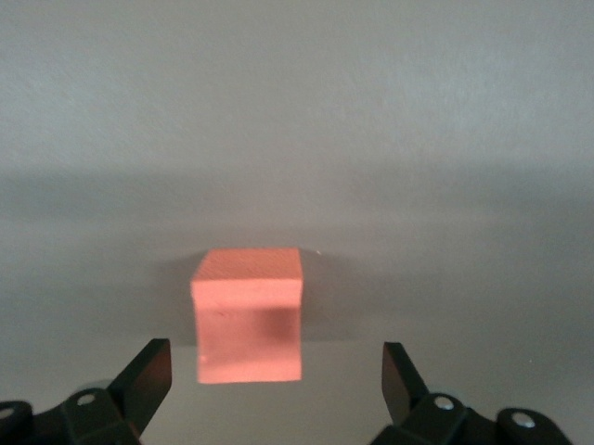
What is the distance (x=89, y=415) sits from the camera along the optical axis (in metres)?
0.096

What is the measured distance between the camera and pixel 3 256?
23.7 cm

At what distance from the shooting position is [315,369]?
0.266 meters

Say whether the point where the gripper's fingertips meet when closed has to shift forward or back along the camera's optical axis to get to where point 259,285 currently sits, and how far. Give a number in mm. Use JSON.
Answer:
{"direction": "forward", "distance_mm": 19}

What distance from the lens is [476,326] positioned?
0.265 meters

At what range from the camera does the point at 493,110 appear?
233 millimetres

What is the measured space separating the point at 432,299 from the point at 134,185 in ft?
0.722

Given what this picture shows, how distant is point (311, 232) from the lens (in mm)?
244

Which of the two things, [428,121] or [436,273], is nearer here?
[428,121]

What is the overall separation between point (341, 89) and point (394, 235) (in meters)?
0.103

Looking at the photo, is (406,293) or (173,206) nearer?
(173,206)

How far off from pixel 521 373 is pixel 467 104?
20.7cm

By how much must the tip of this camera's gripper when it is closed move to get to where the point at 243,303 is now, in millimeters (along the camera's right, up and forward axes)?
(-19, 23, 21)

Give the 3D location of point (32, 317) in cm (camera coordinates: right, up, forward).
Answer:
(-18.6, -6.3, 24.7)

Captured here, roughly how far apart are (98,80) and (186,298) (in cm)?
14.9

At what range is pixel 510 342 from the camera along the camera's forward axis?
269 millimetres

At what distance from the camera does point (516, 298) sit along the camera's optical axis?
262mm

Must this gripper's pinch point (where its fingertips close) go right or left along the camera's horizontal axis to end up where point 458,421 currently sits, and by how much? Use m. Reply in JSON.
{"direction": "right", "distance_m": 0.053}

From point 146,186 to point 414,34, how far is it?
195mm

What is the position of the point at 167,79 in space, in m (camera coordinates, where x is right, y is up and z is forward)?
(-0.081, 0.090, 0.219)

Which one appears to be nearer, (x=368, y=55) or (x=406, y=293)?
(x=368, y=55)

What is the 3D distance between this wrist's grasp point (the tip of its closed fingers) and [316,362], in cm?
11.0

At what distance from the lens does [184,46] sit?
0.216 metres

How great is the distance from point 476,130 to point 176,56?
0.642ft

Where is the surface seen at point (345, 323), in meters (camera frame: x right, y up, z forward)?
(0.033, -0.070, 0.259)
